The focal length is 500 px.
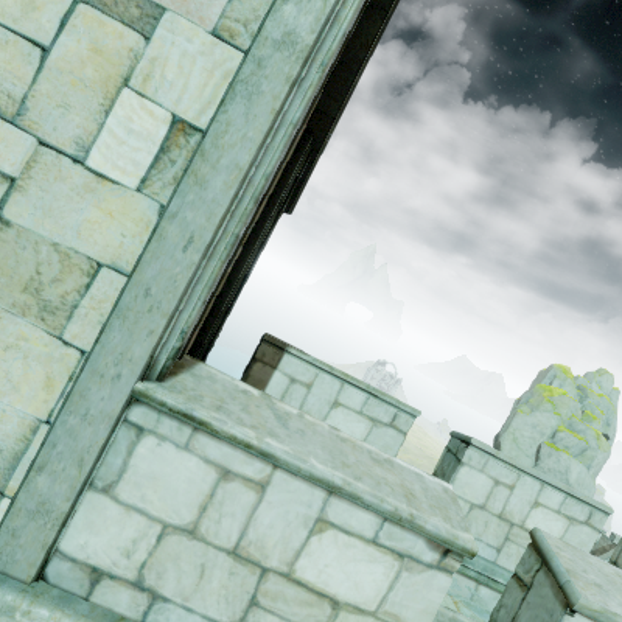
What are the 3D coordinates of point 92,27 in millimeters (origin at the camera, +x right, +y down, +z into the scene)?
(-1148, -1501, 2588)

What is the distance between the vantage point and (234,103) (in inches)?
103

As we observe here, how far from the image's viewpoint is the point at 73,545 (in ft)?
9.31

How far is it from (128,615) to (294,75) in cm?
313

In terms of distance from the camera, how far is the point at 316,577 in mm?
2943

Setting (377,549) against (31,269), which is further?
(377,549)

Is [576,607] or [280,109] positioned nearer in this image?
[280,109]

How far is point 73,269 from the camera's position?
2.70m

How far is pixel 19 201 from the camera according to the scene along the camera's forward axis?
2.65 m

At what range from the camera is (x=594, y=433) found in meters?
41.7

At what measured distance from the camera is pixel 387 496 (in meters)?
2.96

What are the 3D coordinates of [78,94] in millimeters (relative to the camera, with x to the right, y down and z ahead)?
(-1228, -1154, 2616)

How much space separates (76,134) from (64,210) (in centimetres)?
41

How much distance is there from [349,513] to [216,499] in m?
0.76

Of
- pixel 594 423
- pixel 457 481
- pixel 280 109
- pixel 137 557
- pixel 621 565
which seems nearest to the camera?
pixel 280 109

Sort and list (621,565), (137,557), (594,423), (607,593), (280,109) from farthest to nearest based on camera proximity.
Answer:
(594,423)
(621,565)
(607,593)
(137,557)
(280,109)

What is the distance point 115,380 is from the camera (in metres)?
2.71

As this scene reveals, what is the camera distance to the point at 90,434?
2.72 meters

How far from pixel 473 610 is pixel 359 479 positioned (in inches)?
195

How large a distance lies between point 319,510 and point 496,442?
152ft

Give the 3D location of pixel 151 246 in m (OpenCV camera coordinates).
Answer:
(-0.84, -0.35, 2.65)

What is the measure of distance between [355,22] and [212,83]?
3.60ft

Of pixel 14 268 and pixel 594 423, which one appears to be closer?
pixel 14 268
